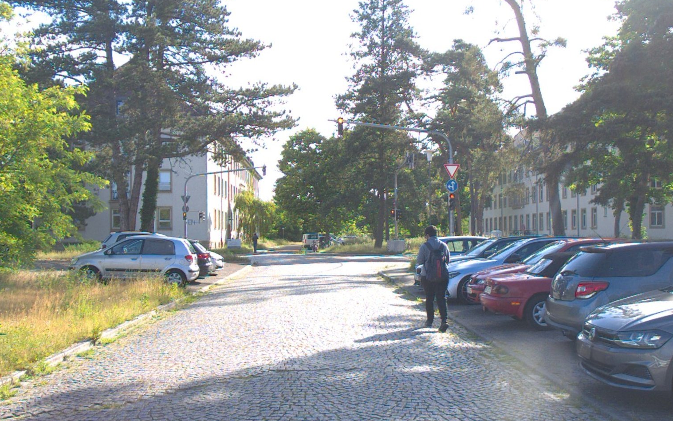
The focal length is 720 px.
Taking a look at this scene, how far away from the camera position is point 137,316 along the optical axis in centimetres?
1374

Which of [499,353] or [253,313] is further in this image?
[253,313]

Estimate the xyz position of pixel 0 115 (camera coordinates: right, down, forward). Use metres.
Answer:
(-10.44, -2.82, 22.21)

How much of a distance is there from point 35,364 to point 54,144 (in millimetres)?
11618

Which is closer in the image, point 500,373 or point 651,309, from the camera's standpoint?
point 651,309

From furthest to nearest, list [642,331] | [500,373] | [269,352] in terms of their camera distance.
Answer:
[269,352] > [500,373] > [642,331]

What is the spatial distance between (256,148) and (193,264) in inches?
723

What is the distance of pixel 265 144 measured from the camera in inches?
1616

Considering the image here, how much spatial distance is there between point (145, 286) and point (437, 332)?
905 centimetres

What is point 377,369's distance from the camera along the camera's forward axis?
8295mm

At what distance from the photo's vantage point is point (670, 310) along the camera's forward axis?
21.9ft

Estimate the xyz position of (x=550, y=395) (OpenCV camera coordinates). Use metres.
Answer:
(2.15, 1.77, 7.20)

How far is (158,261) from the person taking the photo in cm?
2083

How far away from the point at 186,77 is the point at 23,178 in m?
22.4

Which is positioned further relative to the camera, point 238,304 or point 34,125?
point 34,125

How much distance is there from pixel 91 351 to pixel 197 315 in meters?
4.15

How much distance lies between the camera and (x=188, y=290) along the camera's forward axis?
63.3 feet

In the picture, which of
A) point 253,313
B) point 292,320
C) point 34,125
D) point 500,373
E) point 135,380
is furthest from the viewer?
point 34,125

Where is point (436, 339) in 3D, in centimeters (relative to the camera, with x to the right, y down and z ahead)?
(150, 186, 1078)

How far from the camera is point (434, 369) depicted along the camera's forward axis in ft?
27.5

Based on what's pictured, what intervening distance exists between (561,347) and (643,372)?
11.7ft

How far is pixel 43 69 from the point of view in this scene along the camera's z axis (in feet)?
120

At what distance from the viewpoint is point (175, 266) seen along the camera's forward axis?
20.8 m
